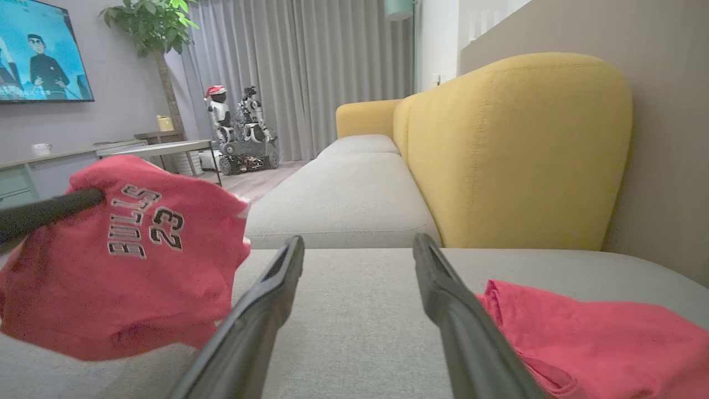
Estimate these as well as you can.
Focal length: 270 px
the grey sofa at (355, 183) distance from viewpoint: 906 millimeters.
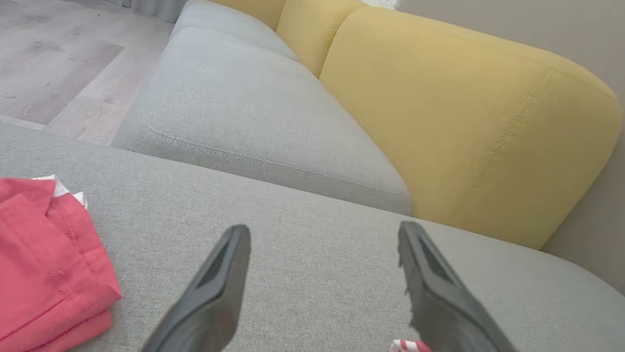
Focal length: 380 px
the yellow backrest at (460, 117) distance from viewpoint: 765 millimeters.
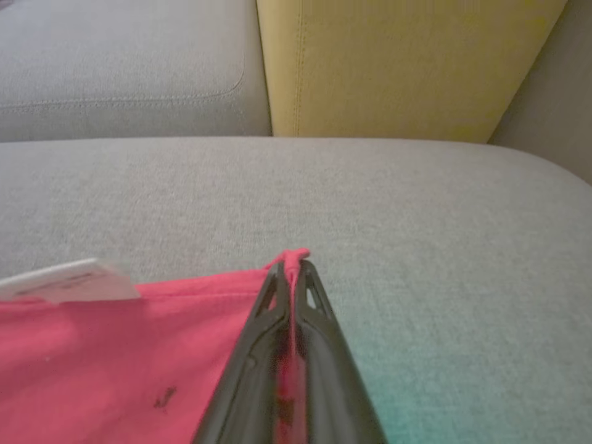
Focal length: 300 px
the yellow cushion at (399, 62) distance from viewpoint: 341 millimeters.
